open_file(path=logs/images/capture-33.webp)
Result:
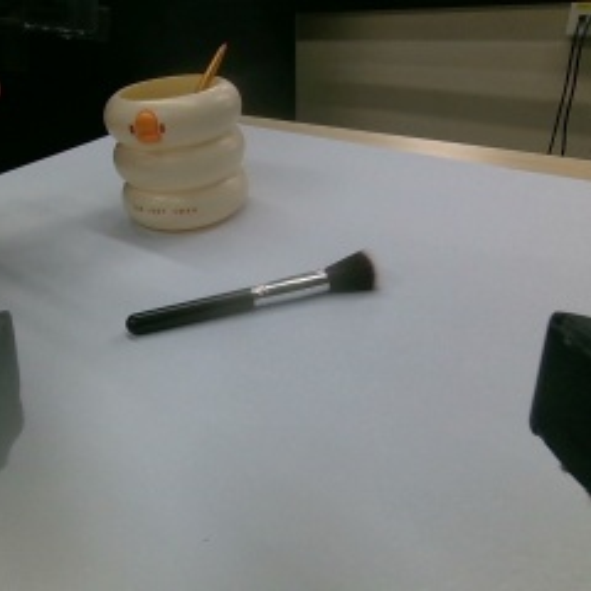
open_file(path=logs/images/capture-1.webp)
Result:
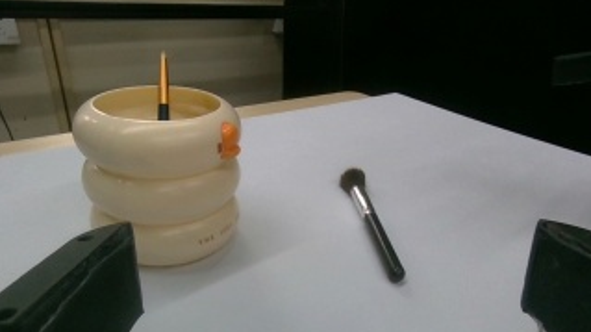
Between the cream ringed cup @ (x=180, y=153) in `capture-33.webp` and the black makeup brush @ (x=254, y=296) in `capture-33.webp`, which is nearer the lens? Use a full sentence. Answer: Looking at the black makeup brush @ (x=254, y=296) in `capture-33.webp` and the cream ringed cup @ (x=180, y=153) in `capture-33.webp`, the camera sits closer to the black makeup brush.
